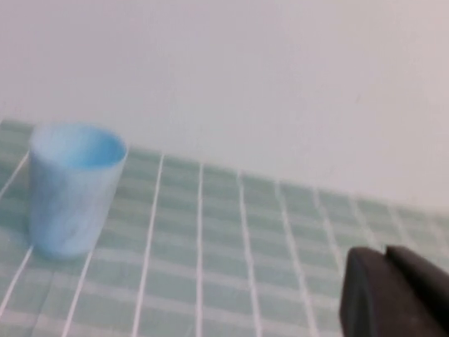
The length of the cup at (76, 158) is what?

It measures roughly 0.107 metres.

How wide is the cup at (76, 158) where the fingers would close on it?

Just about 0.063 metres.

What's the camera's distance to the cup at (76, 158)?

About 0.406 metres from the camera.

